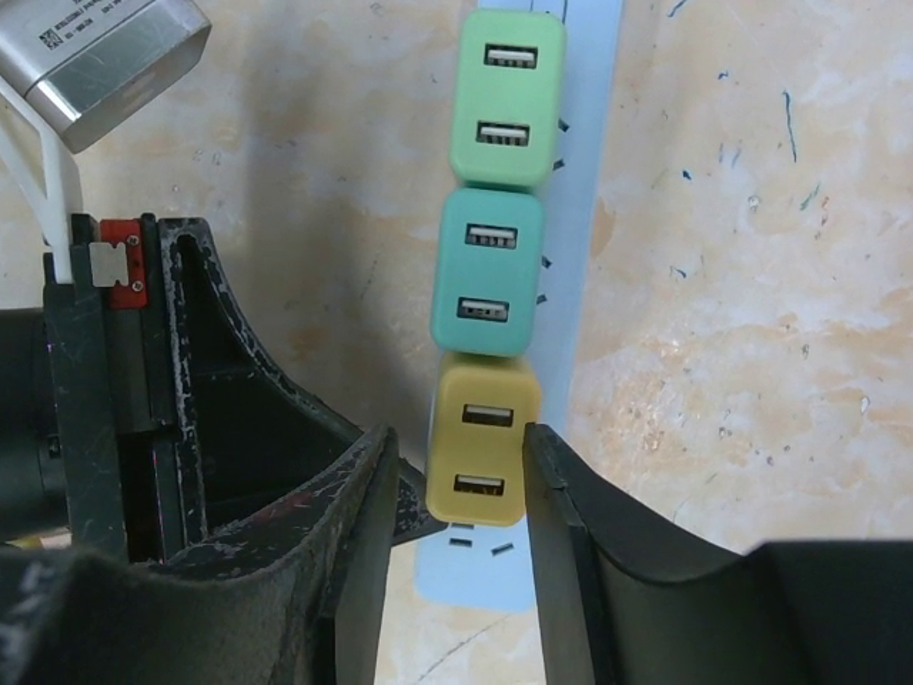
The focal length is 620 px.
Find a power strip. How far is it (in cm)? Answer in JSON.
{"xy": [472, 560], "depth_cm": 20.9}
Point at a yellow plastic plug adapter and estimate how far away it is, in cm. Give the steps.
Pixel: (490, 393)
Edges: (473, 523), (493, 357)
Span in pixels = √((493 - 473)² + (523 - 357)²) = 167 px
True span ≈ 4.3 cm
Depth = focal length · true span / span in pixels = 620 · 4.3 / 167 = 16.0 cm
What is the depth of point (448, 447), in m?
0.16
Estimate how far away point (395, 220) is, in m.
0.22
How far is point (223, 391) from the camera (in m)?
0.15
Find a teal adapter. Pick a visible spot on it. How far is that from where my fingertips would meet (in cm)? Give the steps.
Where the fingertips would meet: at (463, 432), depth ≈ 14.9 cm
Teal adapter: at (490, 239), depth ≈ 14.9 cm
Forward = object depth - fingertip depth = 14.9 - 14.9 = 0.0 cm
Right of the fingertips ≈ 0.6 cm
Down from the fingertips ≈ -4.6 cm
Total distance = √(forward² + right² + down²) = √(0.0² + 0.6² + (-4.6)²) = 4.6 cm
